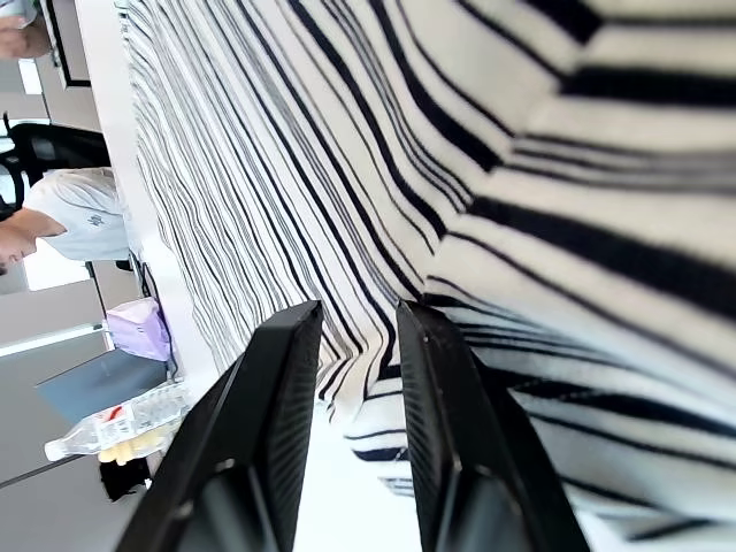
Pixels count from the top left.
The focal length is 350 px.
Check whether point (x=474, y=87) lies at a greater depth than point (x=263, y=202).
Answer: no
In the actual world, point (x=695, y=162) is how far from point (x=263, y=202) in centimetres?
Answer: 14.0
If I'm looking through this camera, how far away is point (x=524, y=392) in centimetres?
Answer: 7.7
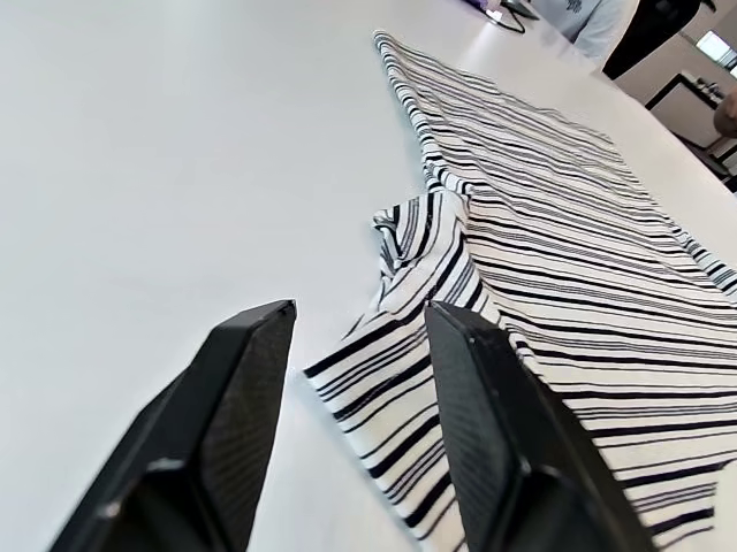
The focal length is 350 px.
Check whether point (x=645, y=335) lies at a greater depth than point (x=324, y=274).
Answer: yes
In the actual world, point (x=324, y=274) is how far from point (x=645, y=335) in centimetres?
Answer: 20.3
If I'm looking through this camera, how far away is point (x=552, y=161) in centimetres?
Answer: 31.9
